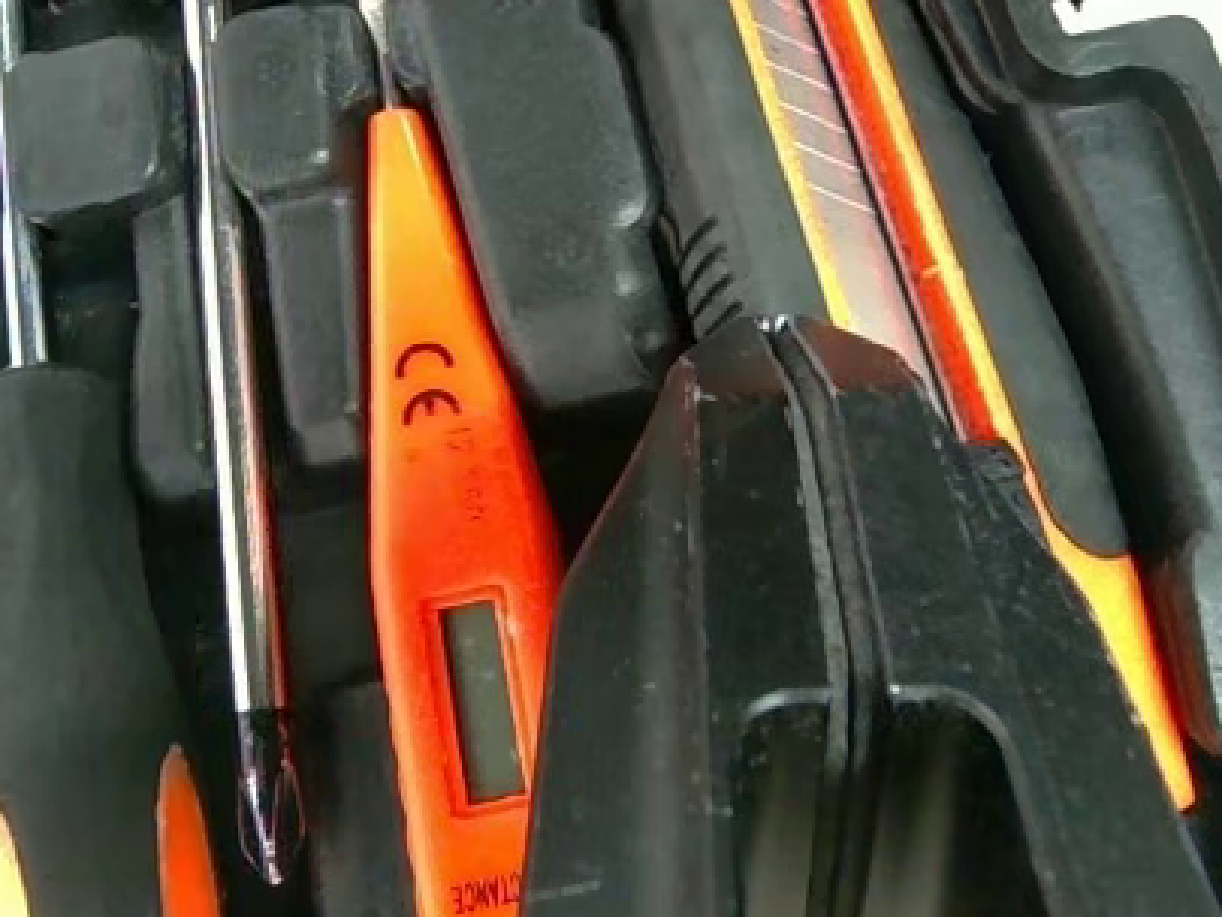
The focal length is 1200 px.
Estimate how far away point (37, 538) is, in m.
0.11
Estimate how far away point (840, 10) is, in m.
0.12
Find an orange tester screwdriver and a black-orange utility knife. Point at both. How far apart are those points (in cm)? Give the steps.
Orange tester screwdriver: pixel (448, 535), depth ≈ 10.5 cm
Black-orange utility knife: pixel (740, 85), depth ≈ 11.2 cm
Difference in the image plane ≈ 4.8 cm
Depth difference = 11.2 - 10.5 = 0.7 cm
Distance = √(difference in the image plane² + depth difference²) = √(4.8² + 0.7²) = 4.9 cm
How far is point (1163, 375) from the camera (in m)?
0.10
